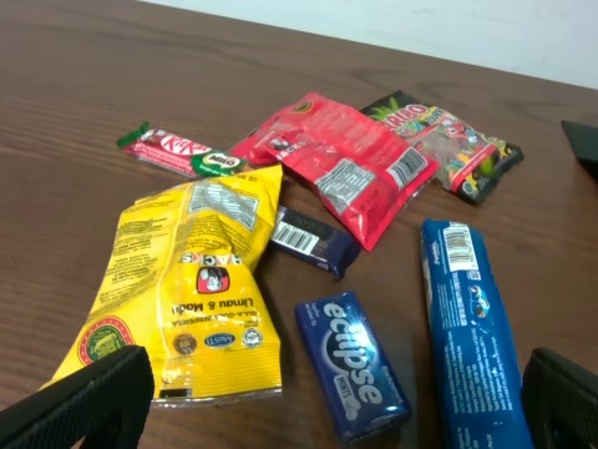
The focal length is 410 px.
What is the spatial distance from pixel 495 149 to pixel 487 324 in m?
0.217

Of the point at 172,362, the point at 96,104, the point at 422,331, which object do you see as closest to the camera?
the point at 172,362

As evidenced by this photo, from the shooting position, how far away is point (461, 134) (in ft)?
1.260

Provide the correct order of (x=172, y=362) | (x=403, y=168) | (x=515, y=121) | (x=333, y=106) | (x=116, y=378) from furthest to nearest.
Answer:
(x=515, y=121)
(x=333, y=106)
(x=403, y=168)
(x=172, y=362)
(x=116, y=378)

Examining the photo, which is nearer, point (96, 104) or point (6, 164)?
point (6, 164)

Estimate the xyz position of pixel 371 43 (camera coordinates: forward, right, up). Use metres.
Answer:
(0.575, 0.106, 0.261)

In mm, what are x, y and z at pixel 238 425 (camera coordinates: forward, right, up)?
(212, -31, -104)

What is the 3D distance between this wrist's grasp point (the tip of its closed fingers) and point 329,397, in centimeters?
12.3

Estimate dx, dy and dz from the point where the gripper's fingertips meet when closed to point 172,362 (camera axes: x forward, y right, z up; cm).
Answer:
(10.3, -6.7, -3.2)

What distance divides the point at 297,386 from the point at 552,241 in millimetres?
244

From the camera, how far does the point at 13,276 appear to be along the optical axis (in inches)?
10.45

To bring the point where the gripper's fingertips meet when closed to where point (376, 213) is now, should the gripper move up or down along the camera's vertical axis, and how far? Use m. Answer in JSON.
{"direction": "up", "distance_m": 0.042}

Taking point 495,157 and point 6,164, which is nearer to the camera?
point 6,164

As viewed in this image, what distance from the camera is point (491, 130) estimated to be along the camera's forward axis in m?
0.431

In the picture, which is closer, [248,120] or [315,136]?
[315,136]

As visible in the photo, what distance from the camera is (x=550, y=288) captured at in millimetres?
285

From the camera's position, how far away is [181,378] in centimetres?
19.5

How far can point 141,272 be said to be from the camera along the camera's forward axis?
0.231 m

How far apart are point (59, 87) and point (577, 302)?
498 millimetres

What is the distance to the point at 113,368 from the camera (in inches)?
3.35

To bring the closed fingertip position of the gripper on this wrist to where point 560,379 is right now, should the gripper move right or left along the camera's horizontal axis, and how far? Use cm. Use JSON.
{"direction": "right", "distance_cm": 4.3}

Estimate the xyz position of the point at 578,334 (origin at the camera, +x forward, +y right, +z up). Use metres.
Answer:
(0.259, 0.192, -0.076)

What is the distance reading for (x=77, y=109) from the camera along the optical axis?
0.394 m

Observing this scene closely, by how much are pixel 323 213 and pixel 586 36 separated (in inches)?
19.03

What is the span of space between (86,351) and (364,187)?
200 millimetres

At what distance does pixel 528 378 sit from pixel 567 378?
0.054 ft

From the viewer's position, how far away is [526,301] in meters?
0.276
